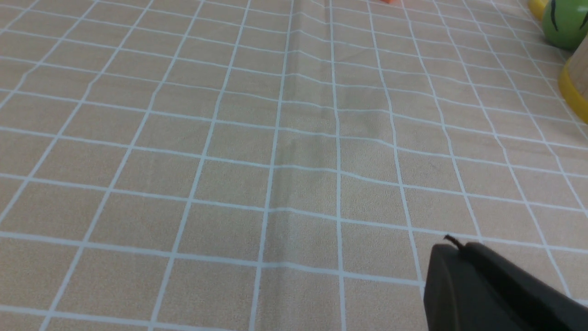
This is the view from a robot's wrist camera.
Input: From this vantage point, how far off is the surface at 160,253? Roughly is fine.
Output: The surface at 160,253 sits about 23 centimeters away.
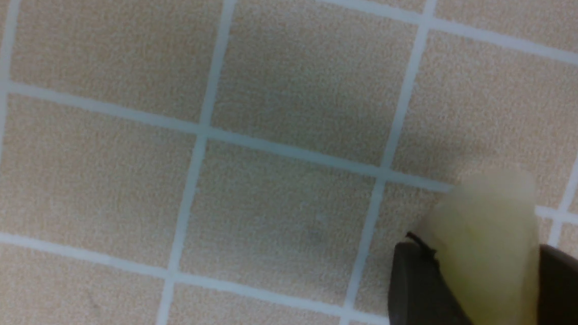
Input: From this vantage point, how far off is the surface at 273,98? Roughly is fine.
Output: The surface at 273,98 sits about 11 centimeters away.
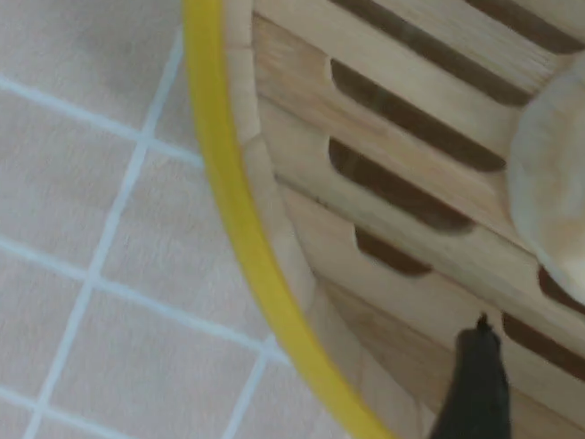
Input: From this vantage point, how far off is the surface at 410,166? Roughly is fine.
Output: The surface at 410,166 sits about 16 centimeters away.
